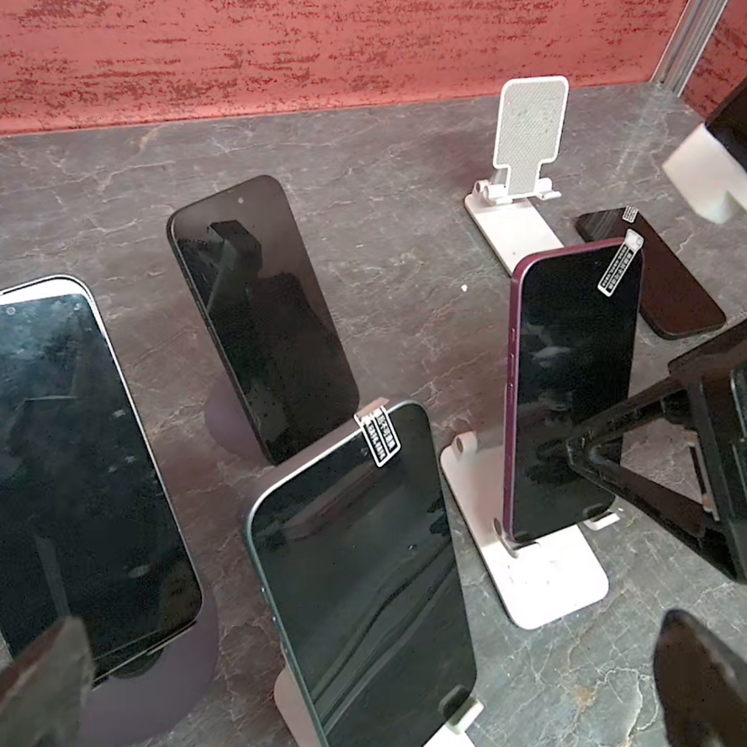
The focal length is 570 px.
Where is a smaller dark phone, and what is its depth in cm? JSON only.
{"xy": [683, 313], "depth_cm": 49.0}
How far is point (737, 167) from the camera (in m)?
0.20
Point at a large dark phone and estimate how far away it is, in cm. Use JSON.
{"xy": [4, 369], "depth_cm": 21.3}
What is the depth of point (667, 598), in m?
0.34
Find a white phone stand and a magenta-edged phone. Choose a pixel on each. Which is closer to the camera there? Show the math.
White phone stand: at (548, 580), depth ≈ 33.1 cm
Magenta-edged phone: at (571, 320), depth ≈ 26.6 cm
Comparison: 26.6 < 33.1
Answer: magenta-edged phone
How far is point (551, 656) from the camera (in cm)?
31.1
